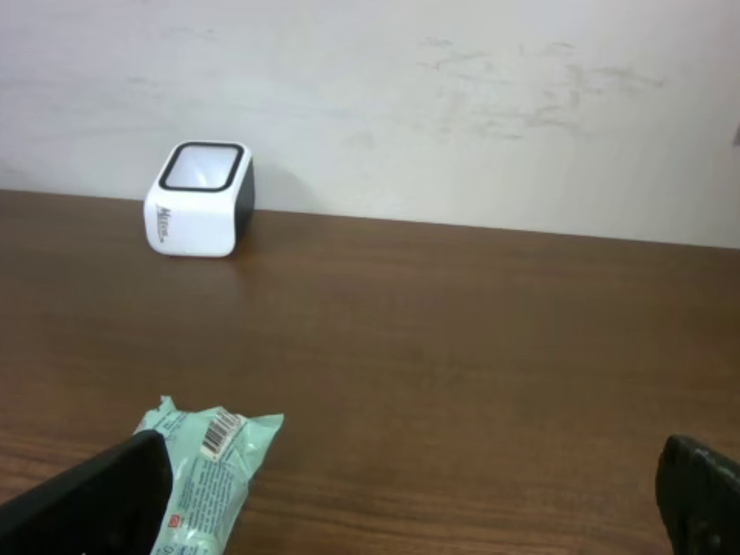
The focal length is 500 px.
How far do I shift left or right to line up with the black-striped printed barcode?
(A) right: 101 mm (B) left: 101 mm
(B) left: 101 mm
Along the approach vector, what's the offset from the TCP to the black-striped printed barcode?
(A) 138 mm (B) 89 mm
(A) 138 mm
